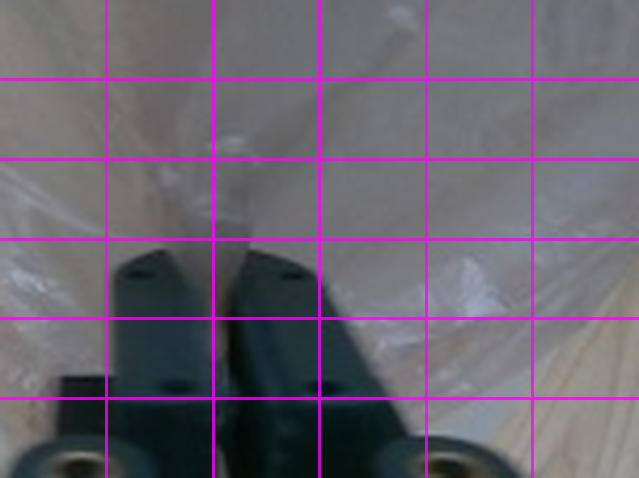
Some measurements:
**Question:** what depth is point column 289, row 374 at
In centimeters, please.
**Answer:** ~8.6 cm

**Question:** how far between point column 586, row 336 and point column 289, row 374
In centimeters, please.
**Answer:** ~18.7 cm

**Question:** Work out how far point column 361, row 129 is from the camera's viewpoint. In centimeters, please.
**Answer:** ~12.2 cm

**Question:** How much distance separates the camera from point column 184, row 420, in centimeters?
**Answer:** ~8.0 cm

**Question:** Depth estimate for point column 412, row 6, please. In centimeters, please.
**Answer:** ~11.3 cm

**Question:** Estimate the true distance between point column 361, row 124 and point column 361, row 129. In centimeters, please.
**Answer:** ~0.1 cm

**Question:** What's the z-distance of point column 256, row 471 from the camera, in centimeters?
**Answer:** ~8.5 cm

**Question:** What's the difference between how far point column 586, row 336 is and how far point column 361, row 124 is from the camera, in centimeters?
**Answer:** ~13.8 cm

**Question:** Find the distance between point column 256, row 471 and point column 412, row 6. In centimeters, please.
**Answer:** ~5.8 cm

